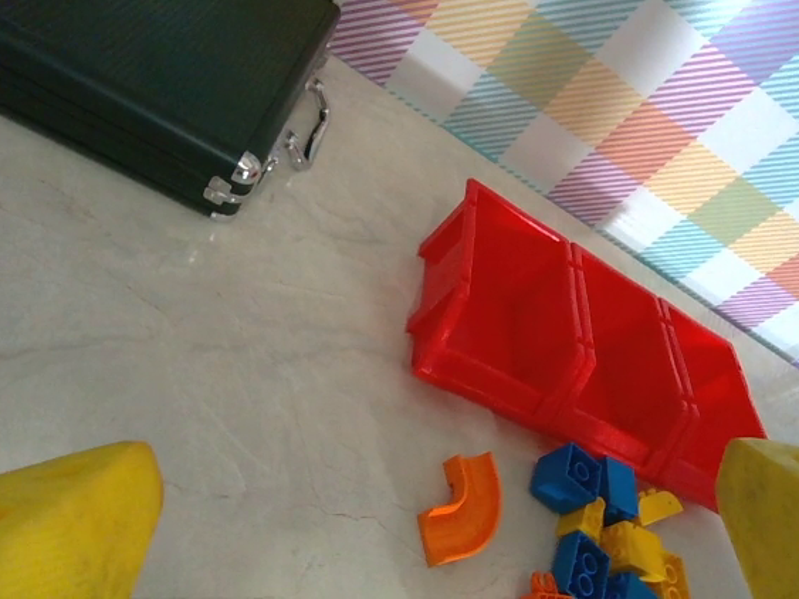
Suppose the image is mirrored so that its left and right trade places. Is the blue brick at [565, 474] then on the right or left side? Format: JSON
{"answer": "left"}

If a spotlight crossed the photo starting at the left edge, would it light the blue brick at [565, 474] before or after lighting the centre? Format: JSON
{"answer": "after"}

